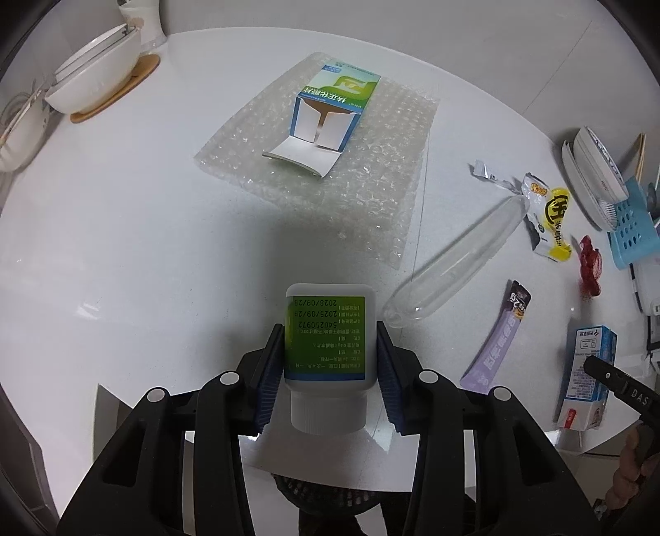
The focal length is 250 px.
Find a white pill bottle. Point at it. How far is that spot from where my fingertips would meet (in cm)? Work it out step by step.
Where the fingertips would meet: at (327, 336), depth ≈ 13.1 cm
White pill bottle: at (331, 320), depth ≈ 10.0 cm
Ahead = object depth - fingertip depth = 10.0 - 13.1 = -3.1 cm
Right of the fingertips ≈ 0.2 cm
Down from the fingertips ≈ -1.5 cm
Distance = √(ahead² + right² + down²) = √((-3.1)² + 0.2² + (-1.5)²) = 3.4 cm
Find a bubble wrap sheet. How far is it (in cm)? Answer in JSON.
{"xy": [365, 198], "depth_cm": 18.5}
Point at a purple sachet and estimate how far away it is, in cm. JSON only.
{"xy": [477, 380], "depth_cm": 15.2}
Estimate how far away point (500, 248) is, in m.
0.193
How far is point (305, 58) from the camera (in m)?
0.247
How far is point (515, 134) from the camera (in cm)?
26.8
